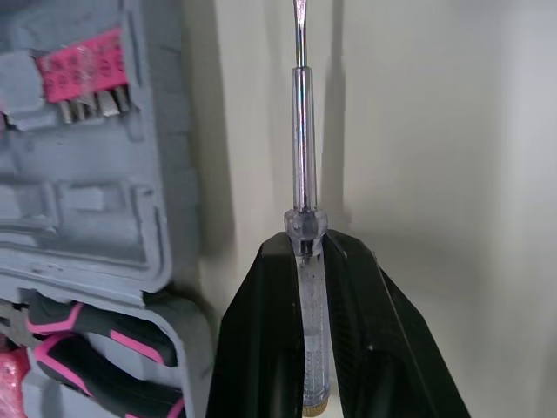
- viewer distance to the spot at <297, 117> (mm): 94
- camera proximity the spot at <401, 322> vs the spot at <223, 91>: spot at <401, 322>
- distance the spot at <265, 242> to the spot at <223, 91> (mm): 48
- Euclidean distance the spot at <204, 22> to the spot at <297, 117> (mm): 41
- Euclidean the spot at <462, 58>–the spot at <401, 322> (mm): 62
- the spot at <462, 58> camera depth (mm): 79
- the spot at <204, 22> z-depth (mm): 101
- the spot at <132, 275> depth from viewpoint (mm): 116
